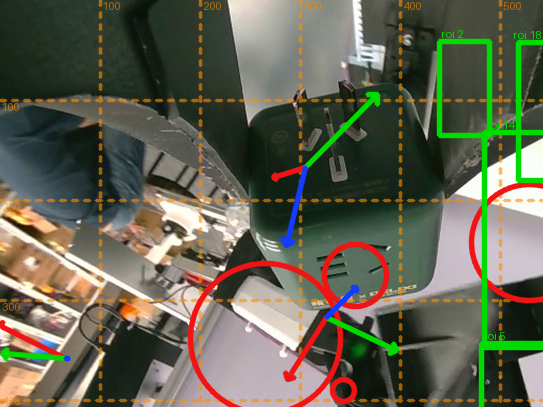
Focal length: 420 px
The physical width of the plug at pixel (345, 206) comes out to 56 mm.
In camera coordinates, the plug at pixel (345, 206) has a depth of 120 mm.
